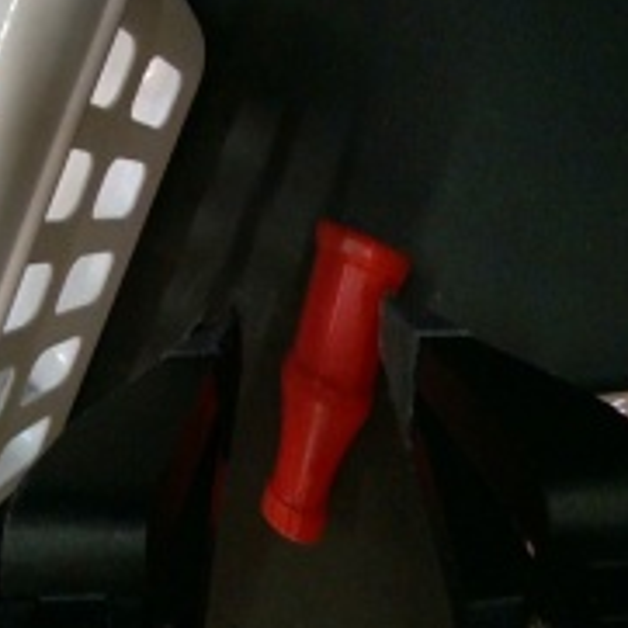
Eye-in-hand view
Input: red peg visible?
Output: Yes.
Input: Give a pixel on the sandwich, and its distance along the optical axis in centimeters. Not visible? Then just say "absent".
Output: absent
